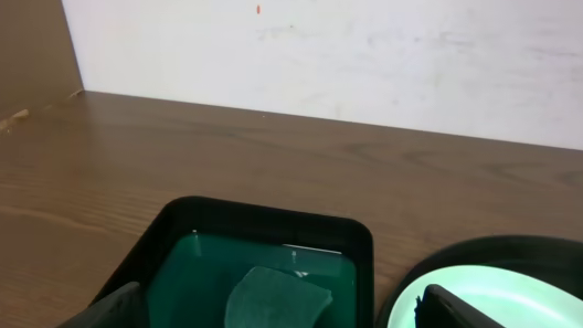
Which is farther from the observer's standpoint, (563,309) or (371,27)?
(371,27)

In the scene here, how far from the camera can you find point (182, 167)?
464 mm

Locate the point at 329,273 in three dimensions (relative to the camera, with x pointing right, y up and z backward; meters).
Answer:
(0.034, -0.097, -0.316)

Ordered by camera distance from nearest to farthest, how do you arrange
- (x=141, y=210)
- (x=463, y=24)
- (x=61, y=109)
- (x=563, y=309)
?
1. (x=563, y=309)
2. (x=141, y=210)
3. (x=463, y=24)
4. (x=61, y=109)

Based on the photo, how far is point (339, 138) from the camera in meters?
0.559

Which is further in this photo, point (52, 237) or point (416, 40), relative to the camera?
point (416, 40)

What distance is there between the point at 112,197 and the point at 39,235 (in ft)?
0.265

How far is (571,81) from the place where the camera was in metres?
0.520

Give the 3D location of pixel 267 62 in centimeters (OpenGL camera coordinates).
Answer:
(-3.9, 16.6, -59.2)

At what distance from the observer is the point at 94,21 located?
0.618 m

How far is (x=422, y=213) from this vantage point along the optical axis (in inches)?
15.84

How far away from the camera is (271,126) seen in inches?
23.03

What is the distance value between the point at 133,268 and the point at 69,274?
0.064 meters

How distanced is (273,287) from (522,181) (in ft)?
1.265

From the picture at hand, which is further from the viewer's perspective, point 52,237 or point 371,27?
point 371,27

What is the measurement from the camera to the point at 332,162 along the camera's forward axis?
0.493 m

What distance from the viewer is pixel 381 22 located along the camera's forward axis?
530 millimetres

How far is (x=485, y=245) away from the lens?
0.337 metres

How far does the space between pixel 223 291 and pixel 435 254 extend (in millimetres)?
197

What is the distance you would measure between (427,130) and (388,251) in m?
0.311

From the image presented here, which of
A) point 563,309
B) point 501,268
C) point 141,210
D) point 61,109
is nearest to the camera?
point 563,309

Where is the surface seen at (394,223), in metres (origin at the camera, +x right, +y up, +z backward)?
(0.110, -0.064, -0.384)

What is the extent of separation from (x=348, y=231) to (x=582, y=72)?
447mm
